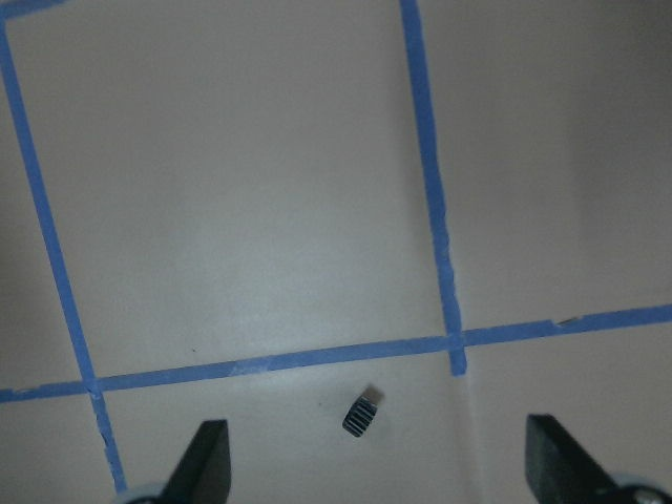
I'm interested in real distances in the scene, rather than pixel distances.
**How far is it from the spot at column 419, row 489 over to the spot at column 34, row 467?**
About 0.275 m

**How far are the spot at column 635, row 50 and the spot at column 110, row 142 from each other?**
About 0.297 m

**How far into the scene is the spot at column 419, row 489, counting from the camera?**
About 0.309 m

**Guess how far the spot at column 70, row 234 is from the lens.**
About 0.313 m

